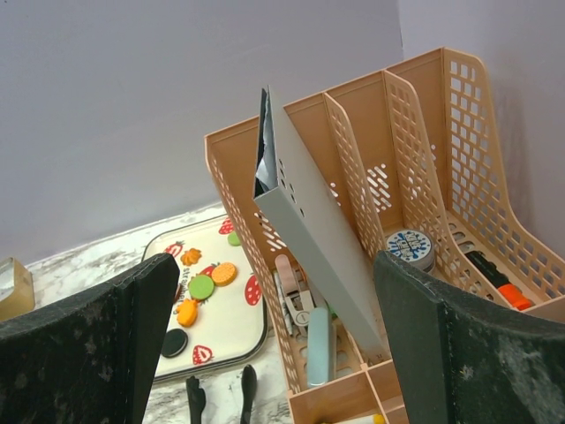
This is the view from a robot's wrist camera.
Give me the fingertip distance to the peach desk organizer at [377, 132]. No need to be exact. The fingertips are 38 centimeters from the peach desk organizer at [377, 132].
